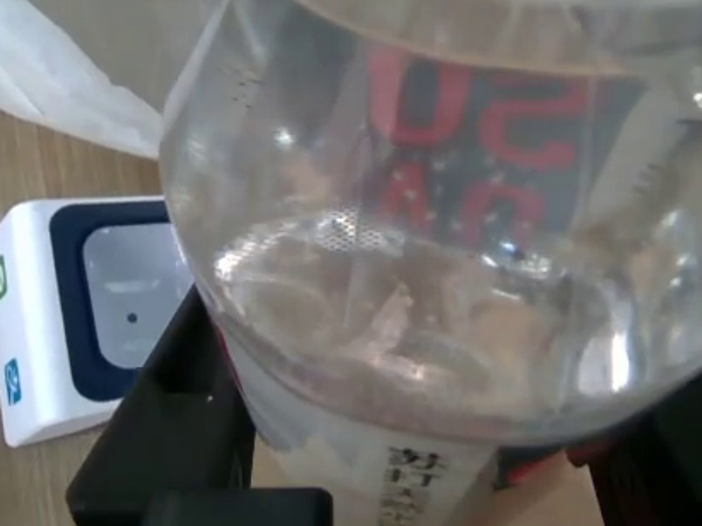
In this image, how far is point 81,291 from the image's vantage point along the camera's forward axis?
0.807 feet

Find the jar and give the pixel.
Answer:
(494, 200)

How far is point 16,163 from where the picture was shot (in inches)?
11.56

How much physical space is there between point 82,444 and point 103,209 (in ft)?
0.375

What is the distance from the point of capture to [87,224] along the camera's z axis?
0.258m

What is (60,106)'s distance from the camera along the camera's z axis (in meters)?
0.259

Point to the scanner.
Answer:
(89, 328)

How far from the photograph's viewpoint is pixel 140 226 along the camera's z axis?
277mm

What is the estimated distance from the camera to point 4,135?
293 millimetres

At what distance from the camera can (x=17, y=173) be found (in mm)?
293

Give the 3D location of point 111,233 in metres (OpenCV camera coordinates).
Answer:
(-0.114, -0.014, 0.267)

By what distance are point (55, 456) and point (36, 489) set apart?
0.050 ft

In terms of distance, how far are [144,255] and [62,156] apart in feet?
0.287

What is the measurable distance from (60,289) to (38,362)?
3.2 cm

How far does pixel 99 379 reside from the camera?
24.3cm

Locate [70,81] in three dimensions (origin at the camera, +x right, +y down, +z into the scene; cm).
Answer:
(-12.8, -8.4, 25.4)
